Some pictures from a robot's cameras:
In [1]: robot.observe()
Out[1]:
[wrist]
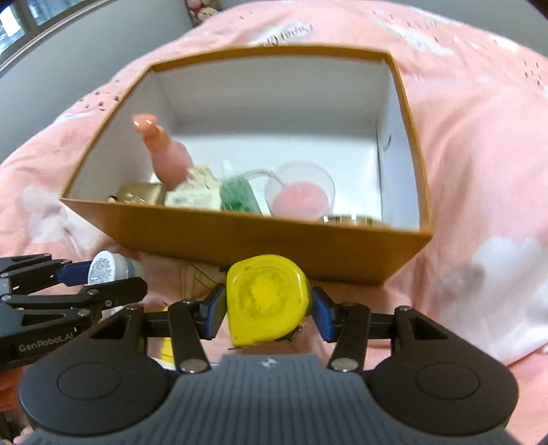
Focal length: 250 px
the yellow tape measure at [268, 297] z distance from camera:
5.1 inches
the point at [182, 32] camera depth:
59.9 inches
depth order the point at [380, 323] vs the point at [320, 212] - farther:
the point at [320, 212]
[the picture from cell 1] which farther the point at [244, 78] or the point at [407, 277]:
the point at [244, 78]
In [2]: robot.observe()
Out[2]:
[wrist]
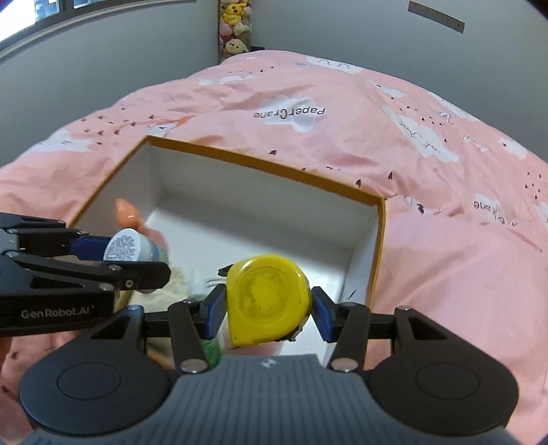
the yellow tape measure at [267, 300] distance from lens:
5.1 inches
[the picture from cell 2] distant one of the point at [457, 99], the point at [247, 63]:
the point at [457, 99]
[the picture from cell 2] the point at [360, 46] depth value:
57.7 inches
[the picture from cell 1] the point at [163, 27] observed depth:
52.2 inches
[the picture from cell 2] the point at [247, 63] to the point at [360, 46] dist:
47.8 inches
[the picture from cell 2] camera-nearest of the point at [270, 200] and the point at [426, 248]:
the point at [426, 248]
